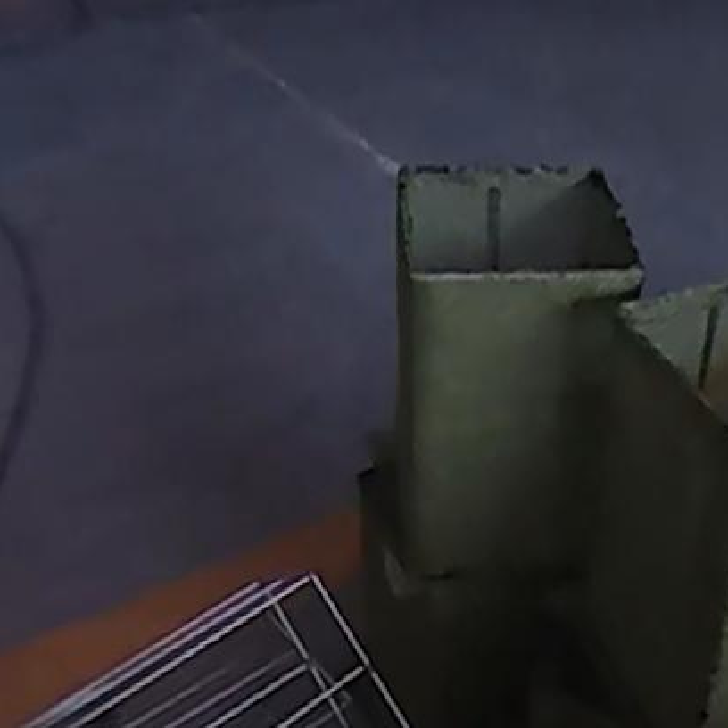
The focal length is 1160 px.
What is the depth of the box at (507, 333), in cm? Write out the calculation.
Edges: (518, 167), (515, 559)
Real size ≈ 27.0 cm
Size in the image = √((518 − 515)² + (559 − 167)²) = 392 px
Distance = focal length × real size / size in the image = 1160 × 27.0 / 392 = 79.9 cm
